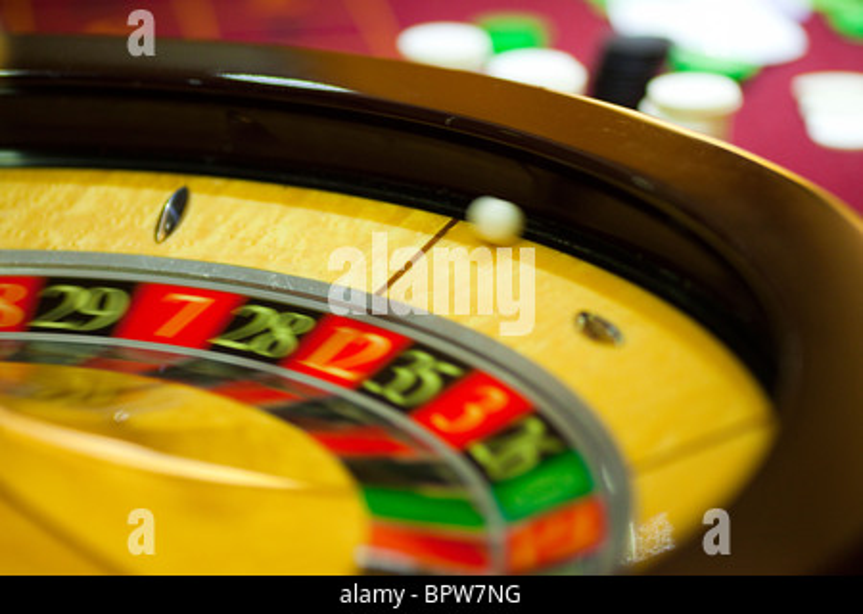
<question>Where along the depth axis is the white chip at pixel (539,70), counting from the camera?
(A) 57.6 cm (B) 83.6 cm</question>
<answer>(B) 83.6 cm</answer>
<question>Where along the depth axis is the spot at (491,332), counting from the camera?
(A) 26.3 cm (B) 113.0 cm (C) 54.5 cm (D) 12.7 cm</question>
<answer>(C) 54.5 cm</answer>
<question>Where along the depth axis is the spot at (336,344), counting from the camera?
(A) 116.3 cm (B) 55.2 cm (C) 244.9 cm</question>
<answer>(B) 55.2 cm</answer>
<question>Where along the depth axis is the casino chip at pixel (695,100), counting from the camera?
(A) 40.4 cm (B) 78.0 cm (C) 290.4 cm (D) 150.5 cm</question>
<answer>(B) 78.0 cm</answer>
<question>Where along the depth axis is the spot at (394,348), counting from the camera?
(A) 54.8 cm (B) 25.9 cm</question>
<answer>(A) 54.8 cm</answer>
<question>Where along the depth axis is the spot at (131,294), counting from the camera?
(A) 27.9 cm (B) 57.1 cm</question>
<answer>(B) 57.1 cm</answer>
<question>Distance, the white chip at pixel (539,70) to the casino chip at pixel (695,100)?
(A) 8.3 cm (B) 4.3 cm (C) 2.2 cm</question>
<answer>(A) 8.3 cm</answer>
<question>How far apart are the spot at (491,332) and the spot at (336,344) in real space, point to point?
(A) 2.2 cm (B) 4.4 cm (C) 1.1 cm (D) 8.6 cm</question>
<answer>(B) 4.4 cm</answer>
